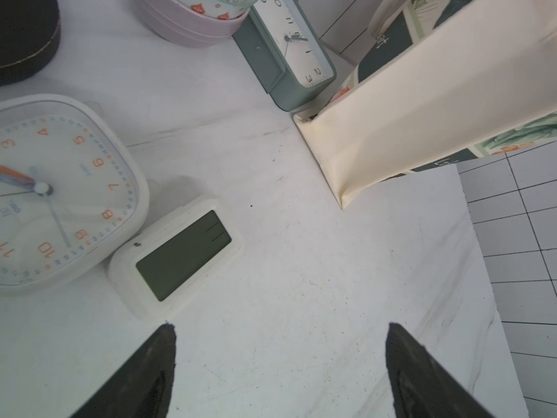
The lateral move that lines the hand up with the small digital clock at (178,254) is 67 millimeters to the left.
Distance from the fingertips to the white clock at (18,192): 149 millimeters.
The axial distance from the jaws to the small digital clock at (178,254) is 79 millimeters.
